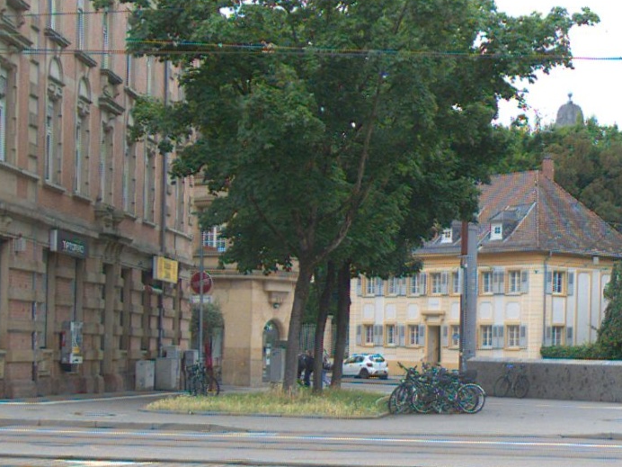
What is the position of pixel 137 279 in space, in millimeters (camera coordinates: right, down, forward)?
(-5370, 1380, 45883)

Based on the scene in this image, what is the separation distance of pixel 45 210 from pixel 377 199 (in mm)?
8379

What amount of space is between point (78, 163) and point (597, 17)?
15173 mm

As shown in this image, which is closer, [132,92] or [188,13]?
[188,13]

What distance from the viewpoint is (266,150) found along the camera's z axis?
98.5ft

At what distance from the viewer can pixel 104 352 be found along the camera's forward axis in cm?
4117

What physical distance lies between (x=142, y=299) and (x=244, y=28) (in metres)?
18.7

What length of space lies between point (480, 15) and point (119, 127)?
1722cm

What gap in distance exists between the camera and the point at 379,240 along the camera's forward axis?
37.9m

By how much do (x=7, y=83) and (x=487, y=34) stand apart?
11020 mm

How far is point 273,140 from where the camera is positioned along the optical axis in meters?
28.8

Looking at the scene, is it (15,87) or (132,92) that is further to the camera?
(132,92)

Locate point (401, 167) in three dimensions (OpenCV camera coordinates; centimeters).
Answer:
(218, -149, 3478)

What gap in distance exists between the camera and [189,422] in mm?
25860

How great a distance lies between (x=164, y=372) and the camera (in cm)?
4788

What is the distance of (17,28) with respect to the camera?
34.0 meters

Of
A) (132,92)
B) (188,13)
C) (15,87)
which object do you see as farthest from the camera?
(132,92)

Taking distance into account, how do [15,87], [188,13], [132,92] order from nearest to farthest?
[188,13] → [15,87] → [132,92]

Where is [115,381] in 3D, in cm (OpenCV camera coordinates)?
(-563, 410, 4266)

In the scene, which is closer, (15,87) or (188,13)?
(188,13)

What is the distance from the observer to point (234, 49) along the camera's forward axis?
102 ft

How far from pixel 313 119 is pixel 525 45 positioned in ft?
17.7

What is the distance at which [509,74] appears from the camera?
104ft
